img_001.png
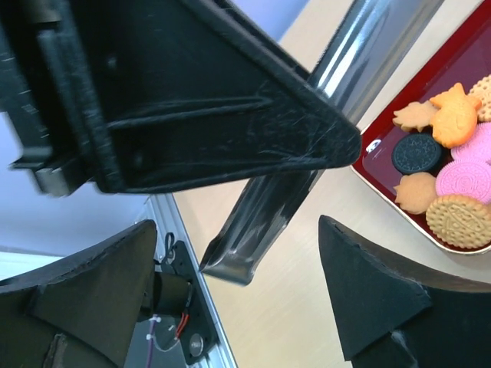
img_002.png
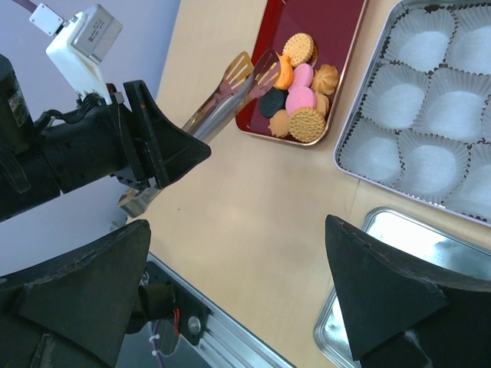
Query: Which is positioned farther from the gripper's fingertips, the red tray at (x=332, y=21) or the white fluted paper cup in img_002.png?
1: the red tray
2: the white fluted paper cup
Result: 1
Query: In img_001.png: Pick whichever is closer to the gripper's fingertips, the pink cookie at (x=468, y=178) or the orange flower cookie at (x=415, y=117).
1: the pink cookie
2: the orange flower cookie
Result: 1
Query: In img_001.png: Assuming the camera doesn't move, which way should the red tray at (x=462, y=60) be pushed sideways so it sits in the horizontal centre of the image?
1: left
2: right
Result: 1
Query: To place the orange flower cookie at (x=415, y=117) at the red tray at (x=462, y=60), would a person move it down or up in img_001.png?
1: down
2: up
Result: 2
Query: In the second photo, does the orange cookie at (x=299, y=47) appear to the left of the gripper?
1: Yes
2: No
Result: 2
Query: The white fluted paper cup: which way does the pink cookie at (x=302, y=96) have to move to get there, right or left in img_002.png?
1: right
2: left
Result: 1
